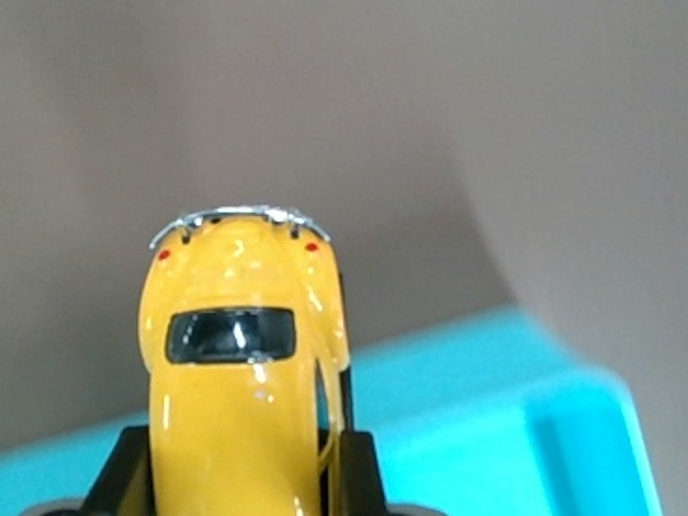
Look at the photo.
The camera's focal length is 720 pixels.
Determine whether point (x=591, y=312) or point (x=547, y=393) is closer to the camera. Answer: point (x=547, y=393)
Find the distance between the yellow beetle car seen at (x=241, y=405) and the camera. Answer: 143 mm
closest to cam between point (x=92, y=49) and point (x=334, y=449)? Answer: point (x=334, y=449)
depth of point (x=519, y=431) Answer: 368 mm
Let me know the depth of point (x=51, y=190). Answer: 328 mm
Camera distance of point (x=53, y=312)? Answer: 343 mm
how far between the yellow beetle car seen at (x=241, y=405) and point (x=547, y=393) Answer: 136 mm
